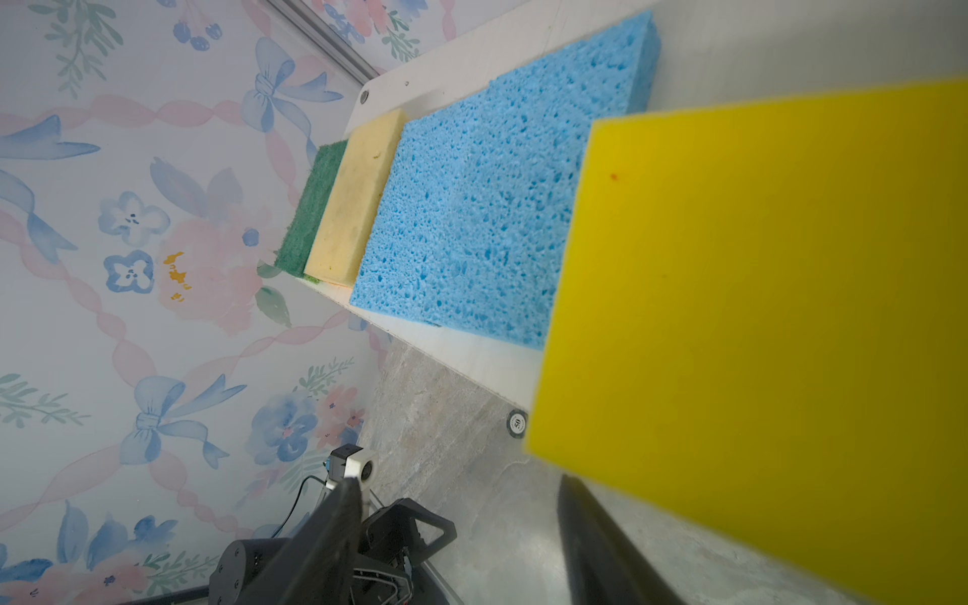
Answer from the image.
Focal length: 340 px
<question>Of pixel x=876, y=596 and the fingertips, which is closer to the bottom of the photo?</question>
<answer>pixel x=876, y=596</answer>
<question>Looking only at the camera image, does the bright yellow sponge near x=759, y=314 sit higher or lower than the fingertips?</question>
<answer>higher</answer>
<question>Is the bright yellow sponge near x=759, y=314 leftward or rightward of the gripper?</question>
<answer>right</answer>
